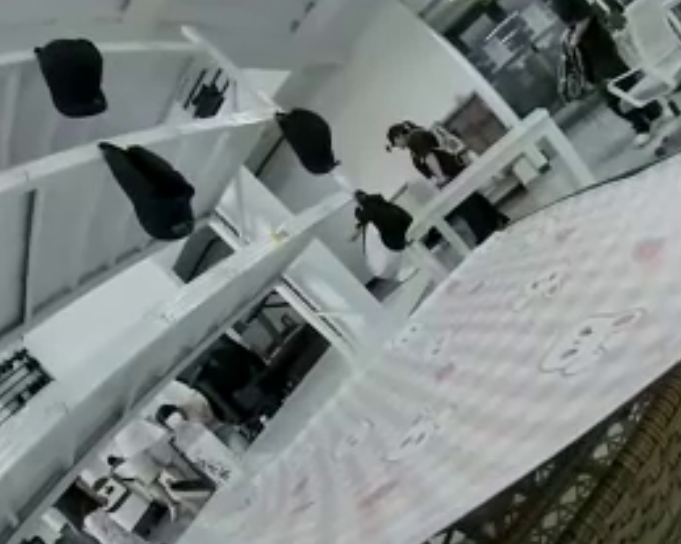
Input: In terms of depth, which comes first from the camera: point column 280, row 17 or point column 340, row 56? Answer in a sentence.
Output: The nearer one is point column 280, row 17.
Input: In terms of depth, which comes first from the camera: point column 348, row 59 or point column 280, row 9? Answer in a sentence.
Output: The nearer one is point column 280, row 9.
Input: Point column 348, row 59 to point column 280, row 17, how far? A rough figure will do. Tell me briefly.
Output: roughly 0.7 metres
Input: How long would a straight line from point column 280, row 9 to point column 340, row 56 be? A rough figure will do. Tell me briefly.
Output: Looks like 0.7 metres.
